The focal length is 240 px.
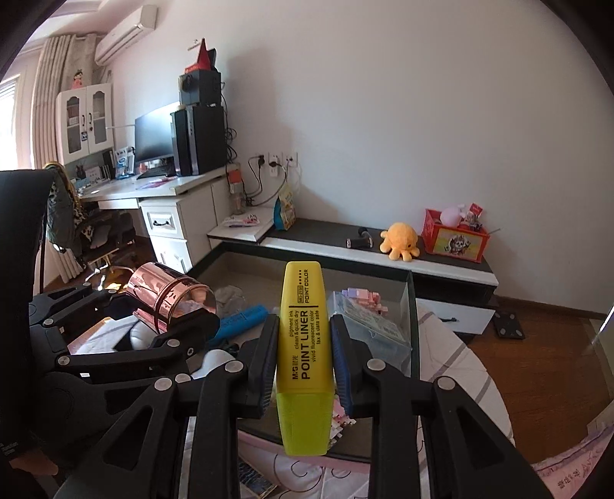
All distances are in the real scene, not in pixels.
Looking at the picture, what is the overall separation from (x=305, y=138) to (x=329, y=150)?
0.468 ft

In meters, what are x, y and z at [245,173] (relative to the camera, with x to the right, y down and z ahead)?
(-0.338, -0.534, 1.314)

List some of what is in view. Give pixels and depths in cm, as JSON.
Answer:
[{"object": "striped bedsheet", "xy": [453, 352], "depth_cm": 23.1}, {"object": "box", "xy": [410, 307], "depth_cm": 24.4}, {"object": "blue marker", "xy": [241, 318], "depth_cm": 27.2}, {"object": "orange plush octopus", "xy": [399, 239], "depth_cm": 98.2}, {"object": "low cabinet", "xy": [383, 253], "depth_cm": 103.2}, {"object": "yellow highlighter", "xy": [304, 345], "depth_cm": 10.2}]

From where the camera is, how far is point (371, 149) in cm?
108.0

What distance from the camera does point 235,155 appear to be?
4.249 feet

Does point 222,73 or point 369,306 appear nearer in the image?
point 369,306

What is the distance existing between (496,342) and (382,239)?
0.953 metres

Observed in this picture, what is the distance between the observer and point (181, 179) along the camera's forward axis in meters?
1.037

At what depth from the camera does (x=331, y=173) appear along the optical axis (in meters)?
1.208

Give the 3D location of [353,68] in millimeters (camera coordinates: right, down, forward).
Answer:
(258, -984, 873)

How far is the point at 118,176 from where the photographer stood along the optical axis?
155.6 centimetres

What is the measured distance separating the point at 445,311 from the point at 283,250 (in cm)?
98.3

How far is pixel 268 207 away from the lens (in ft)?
4.440

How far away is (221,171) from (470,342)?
5.516ft

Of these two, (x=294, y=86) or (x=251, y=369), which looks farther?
(x=294, y=86)

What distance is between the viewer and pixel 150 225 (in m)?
1.038

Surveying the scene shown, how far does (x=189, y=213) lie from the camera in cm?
100.3

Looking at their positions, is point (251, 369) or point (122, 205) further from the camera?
point (122, 205)
